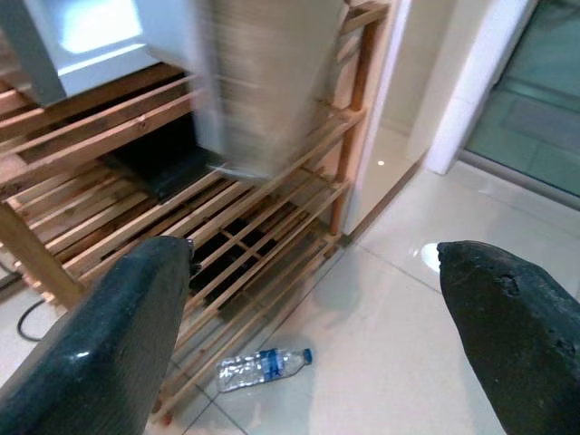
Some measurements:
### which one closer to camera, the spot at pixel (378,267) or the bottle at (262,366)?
Should be the bottle at (262,366).

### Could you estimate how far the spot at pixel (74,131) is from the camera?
The spot at pixel (74,131) sits about 29.3 centimetres away.

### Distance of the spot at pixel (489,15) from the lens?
Close to 92.4 centimetres.

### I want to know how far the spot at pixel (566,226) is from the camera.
Its depth is about 110.7 centimetres.

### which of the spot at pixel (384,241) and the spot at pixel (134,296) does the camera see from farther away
The spot at pixel (384,241) is farther.

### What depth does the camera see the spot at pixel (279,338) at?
Depth: 86.4 centimetres.

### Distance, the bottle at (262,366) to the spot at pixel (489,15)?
My estimate is 100.7 centimetres.

